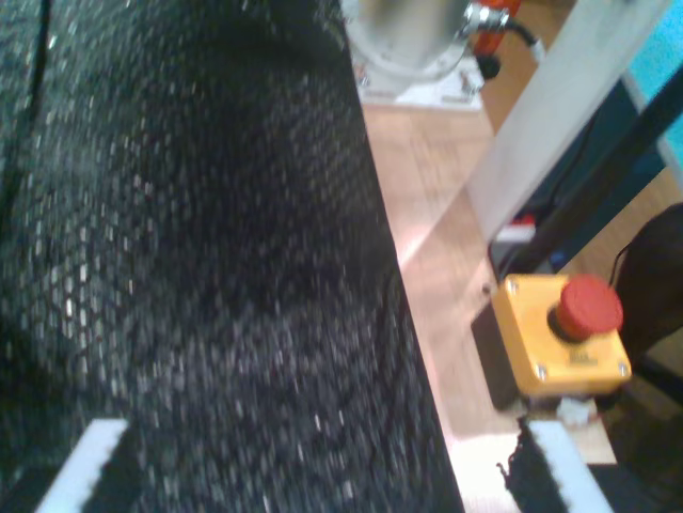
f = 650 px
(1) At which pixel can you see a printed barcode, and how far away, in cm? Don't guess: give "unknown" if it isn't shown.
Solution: unknown
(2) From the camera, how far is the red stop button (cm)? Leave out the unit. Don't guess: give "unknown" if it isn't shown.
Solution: 39.5
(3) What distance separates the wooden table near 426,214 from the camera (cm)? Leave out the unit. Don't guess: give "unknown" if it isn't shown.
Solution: 52.9
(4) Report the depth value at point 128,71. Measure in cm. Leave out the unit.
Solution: 42.7
